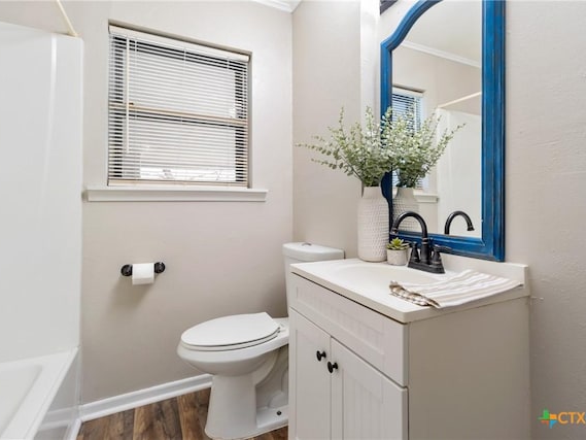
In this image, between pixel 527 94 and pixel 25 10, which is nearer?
pixel 527 94

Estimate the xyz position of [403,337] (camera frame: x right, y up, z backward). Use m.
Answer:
(0.24, -0.26, -0.65)

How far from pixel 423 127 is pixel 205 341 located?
1.27 m

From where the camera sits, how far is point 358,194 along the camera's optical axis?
1.42 meters

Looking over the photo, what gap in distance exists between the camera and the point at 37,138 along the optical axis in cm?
140

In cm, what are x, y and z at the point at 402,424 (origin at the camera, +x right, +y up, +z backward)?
(24, -45, -66)

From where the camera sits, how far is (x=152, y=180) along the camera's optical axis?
1.69 meters

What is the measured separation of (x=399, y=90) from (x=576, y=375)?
112cm

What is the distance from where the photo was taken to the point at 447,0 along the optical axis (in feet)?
3.52

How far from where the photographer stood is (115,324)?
5.21ft

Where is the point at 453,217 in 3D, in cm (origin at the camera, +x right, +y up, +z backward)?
(57, 1, -106)

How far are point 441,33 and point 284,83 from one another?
1074mm

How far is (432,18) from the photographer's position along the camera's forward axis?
114 cm

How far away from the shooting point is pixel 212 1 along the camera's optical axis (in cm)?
176

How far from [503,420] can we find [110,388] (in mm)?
1722

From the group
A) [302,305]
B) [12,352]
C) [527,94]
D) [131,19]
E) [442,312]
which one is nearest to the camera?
[442,312]

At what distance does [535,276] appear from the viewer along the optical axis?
0.82 m

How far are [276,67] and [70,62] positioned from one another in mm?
1101

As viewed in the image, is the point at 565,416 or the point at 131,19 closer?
the point at 565,416

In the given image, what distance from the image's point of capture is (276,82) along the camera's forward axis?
1.94m

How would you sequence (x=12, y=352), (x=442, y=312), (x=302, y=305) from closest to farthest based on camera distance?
(x=442, y=312)
(x=302, y=305)
(x=12, y=352)

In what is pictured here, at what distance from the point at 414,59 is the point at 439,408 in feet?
4.03

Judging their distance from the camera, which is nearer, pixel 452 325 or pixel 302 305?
pixel 452 325
